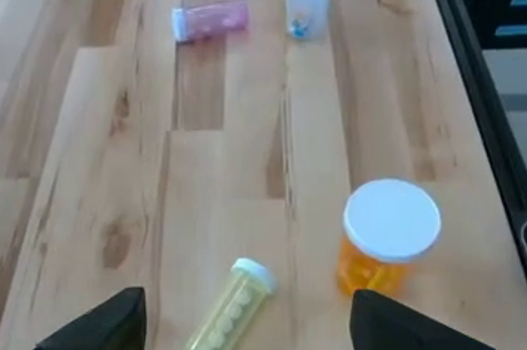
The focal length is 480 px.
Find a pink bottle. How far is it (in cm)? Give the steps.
Position in the image: (208, 20)
Opposite edges: (172, 26), (248, 14)
Size in the image = √((248 − 172)² + (26 − 14)²) = 77 px
Actual size ≈ 6.6 cm
Distance = focal length × actual size / size in the image = 480 × 6.6 / 77 = 41.1 cm
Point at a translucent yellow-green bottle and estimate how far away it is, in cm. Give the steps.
Position in the image: (251, 284)
Opposite edges: (214, 304), (248, 324)
Size in the image = √((248 − 214)² + (324 − 304)²) = 39 px
Actual size ≈ 2.4 cm
Distance = focal length × actual size / size in the image = 480 × 2.4 / 39 = 29.5 cm
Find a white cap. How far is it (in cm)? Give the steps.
Position in the image: (391, 215)
Opposite edges: (345, 221), (440, 221)
Size in the image = 440 − 345 = 95 px
Actual size ≈ 4.4 cm
Distance = focal length × actual size / size in the image = 480 × 4.4 / 95 = 22.2 cm
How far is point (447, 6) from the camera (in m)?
0.41
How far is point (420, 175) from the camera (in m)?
0.32
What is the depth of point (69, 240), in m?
0.32
